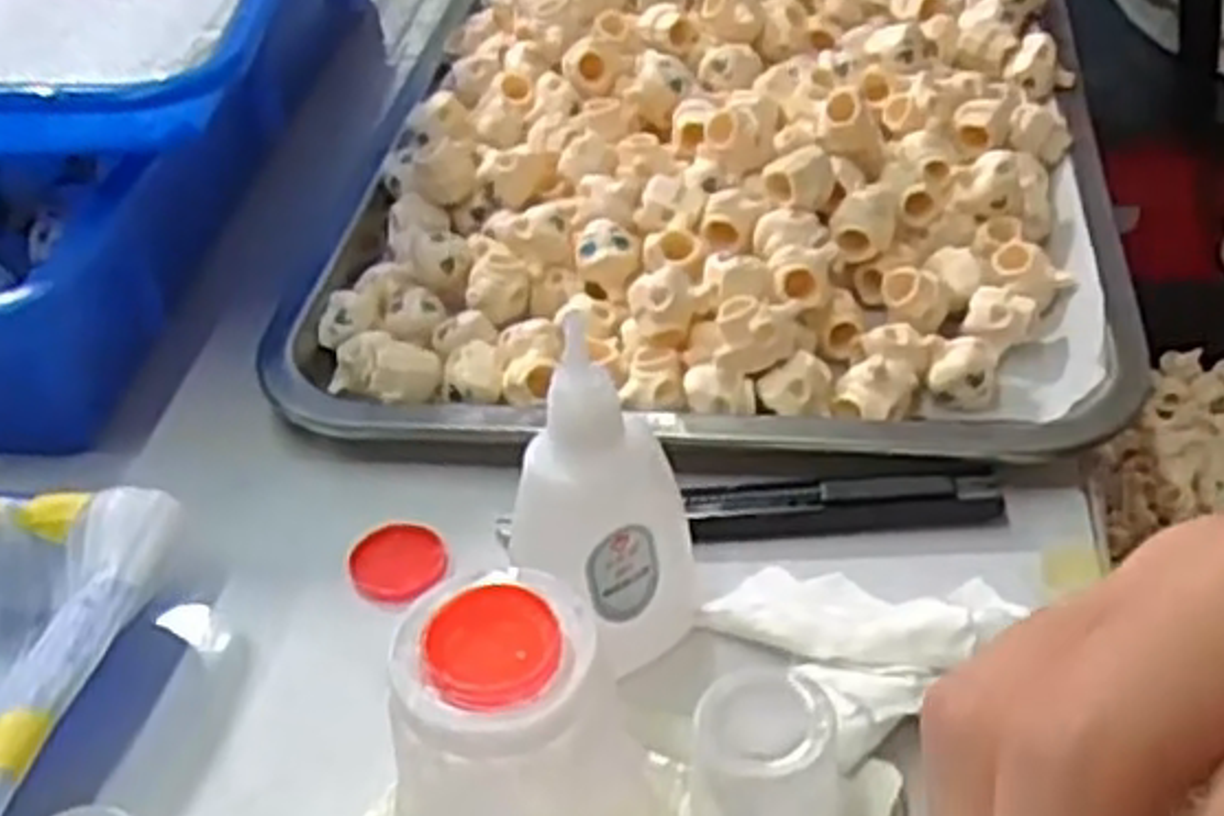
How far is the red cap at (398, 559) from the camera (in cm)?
36.1
